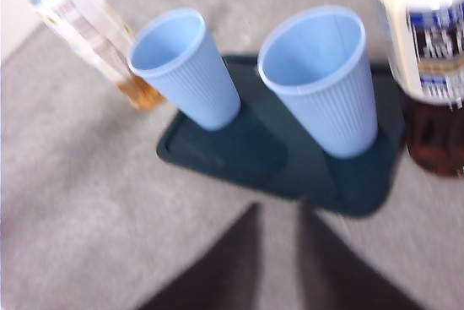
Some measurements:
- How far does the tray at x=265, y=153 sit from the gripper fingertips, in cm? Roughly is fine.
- 24cm
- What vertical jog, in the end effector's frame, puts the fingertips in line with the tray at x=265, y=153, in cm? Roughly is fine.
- 9cm down
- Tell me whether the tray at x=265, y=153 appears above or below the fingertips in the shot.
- above
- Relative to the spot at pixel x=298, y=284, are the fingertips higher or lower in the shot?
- higher
